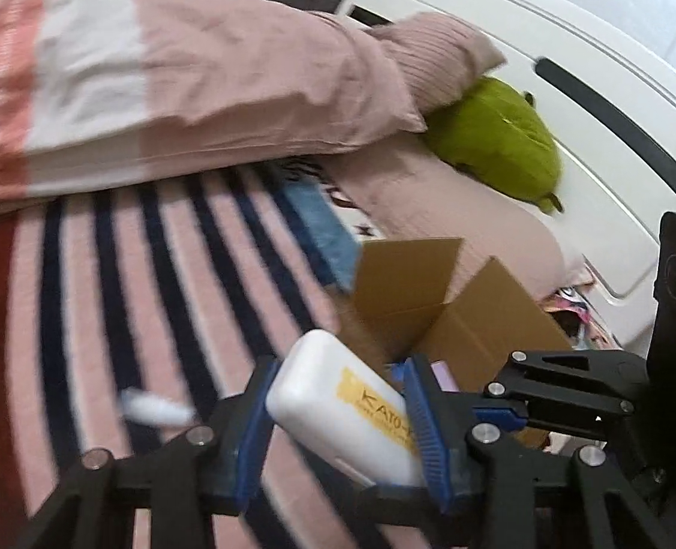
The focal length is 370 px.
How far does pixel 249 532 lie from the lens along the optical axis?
233 millimetres

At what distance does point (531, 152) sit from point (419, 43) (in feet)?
1.00

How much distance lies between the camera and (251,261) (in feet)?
1.46

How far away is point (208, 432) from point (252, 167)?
0.58 m

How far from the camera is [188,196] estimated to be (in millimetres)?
487

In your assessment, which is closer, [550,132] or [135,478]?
[135,478]

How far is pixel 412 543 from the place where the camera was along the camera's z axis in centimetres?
27.1

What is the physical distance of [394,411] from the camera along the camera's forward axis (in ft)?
0.34

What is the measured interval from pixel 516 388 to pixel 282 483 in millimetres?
228

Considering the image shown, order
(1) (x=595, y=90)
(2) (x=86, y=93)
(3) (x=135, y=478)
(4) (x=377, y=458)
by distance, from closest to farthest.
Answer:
(3) (x=135, y=478) < (4) (x=377, y=458) < (2) (x=86, y=93) < (1) (x=595, y=90)

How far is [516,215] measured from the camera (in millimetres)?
618

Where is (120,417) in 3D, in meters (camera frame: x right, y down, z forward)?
(-0.183, 0.120, 0.254)

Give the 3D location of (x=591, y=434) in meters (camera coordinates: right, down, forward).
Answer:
(0.102, 0.065, 0.112)

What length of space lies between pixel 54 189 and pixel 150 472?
42.9 cm

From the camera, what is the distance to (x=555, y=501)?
0.06 m

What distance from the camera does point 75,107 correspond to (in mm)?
324

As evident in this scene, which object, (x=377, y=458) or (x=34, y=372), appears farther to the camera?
(x=34, y=372)
